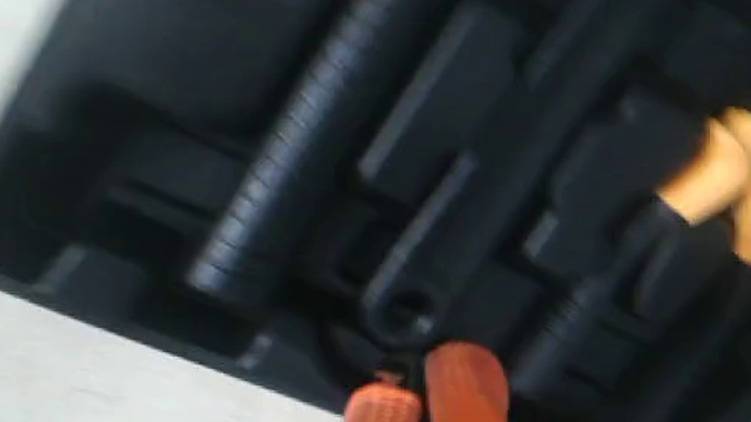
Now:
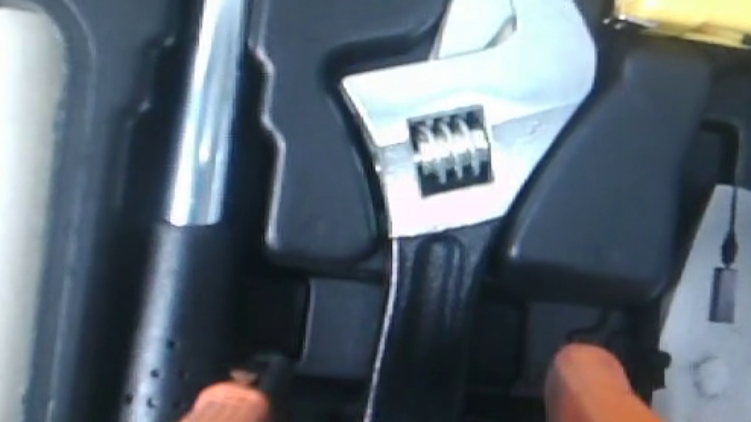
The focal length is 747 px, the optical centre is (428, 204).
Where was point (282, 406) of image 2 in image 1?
on the gripper
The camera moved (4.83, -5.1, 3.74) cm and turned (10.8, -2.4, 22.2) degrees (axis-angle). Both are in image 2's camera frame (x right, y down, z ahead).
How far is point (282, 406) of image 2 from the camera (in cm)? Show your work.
In image 1: it moves with the camera, so can't triangulate
Depth by eye: about 10.6 cm
